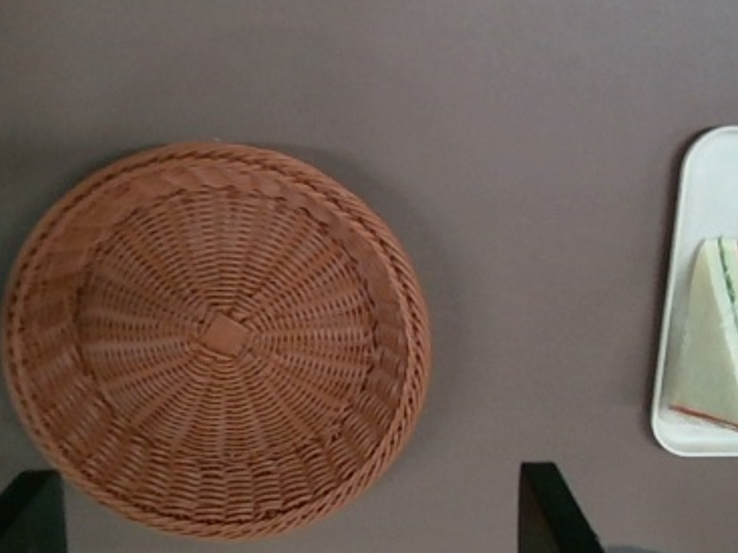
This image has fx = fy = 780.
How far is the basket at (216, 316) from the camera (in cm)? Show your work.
Real size: about 29.1 cm
Edge pixels: (3, 341), (429, 341)
Size in the image = 429 - 3 = 426 px
Distance from the camera = focal length * real size / size in the image = 780 * 29.1 / 426 = 53.3 cm
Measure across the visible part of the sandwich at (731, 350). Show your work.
Real size: about 14.2 cm
Edge pixels: (731, 238), (731, 427)
Size in the image = 427 - 238 = 189 px
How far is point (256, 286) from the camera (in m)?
0.56
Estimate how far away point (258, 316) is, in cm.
57.0
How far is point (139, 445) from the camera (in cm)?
58.6
